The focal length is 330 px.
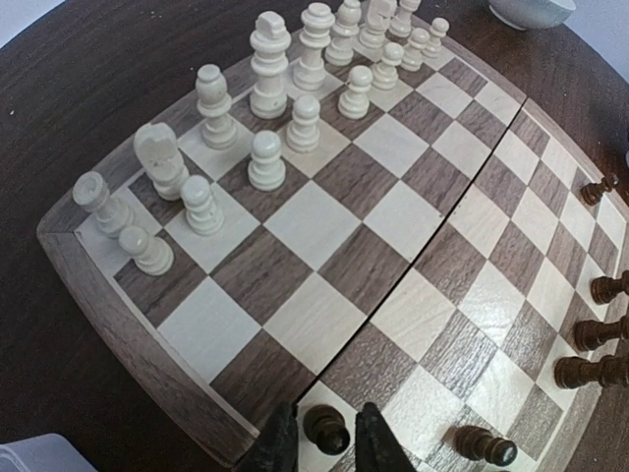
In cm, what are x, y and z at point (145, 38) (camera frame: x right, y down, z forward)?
(-13.9, -16.2, 19.9)

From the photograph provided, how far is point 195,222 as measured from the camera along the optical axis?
124mm

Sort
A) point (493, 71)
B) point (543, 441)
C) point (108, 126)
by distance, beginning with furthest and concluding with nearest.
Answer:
point (493, 71), point (108, 126), point (543, 441)

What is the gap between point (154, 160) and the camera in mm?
110

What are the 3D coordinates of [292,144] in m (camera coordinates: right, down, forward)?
(-0.014, -0.046, 0.146)

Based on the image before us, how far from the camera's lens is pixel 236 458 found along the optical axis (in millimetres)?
104

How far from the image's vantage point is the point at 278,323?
0.406 feet

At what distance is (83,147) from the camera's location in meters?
0.163

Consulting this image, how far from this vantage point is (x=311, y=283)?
131 millimetres

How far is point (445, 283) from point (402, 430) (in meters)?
0.065

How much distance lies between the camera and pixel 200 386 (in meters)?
0.111

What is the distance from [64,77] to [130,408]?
9.45 inches

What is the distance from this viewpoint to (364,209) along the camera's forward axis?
5.70 inches

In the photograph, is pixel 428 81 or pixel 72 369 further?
pixel 428 81

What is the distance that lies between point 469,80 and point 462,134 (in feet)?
0.182

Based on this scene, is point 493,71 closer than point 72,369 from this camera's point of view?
No

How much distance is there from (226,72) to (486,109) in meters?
0.160
